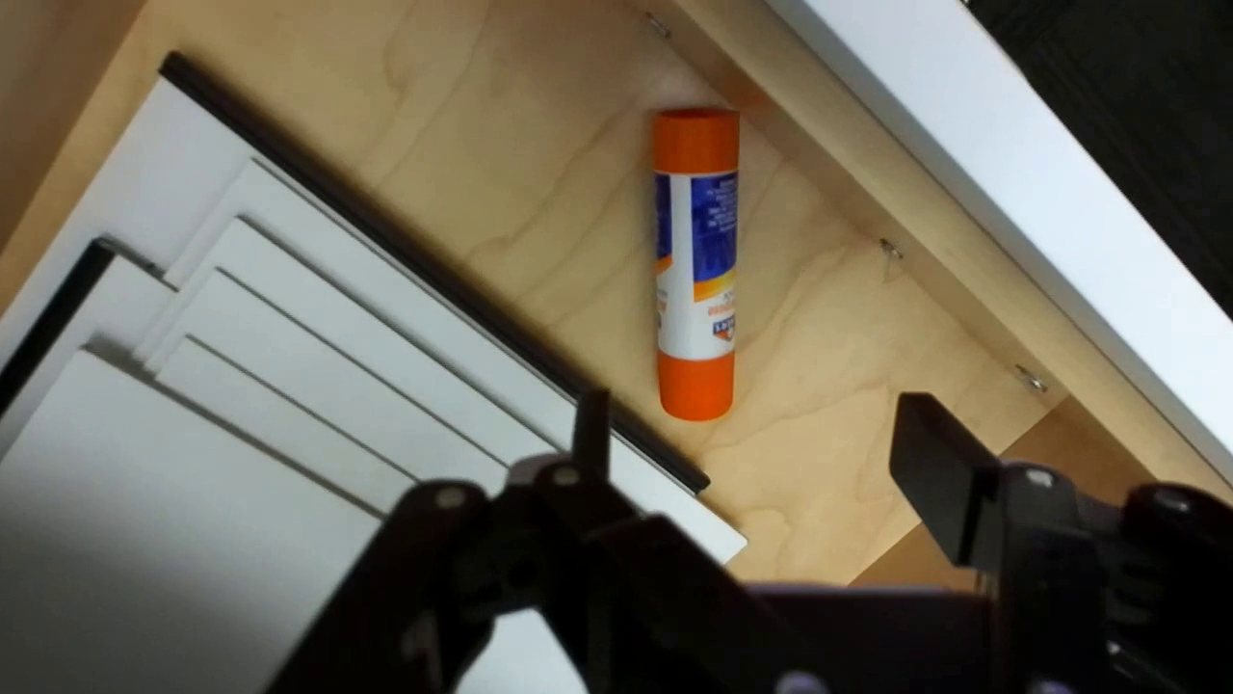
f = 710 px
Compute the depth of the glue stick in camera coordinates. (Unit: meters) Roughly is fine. 0.23 metres
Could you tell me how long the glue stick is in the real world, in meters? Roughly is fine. 0.11 metres
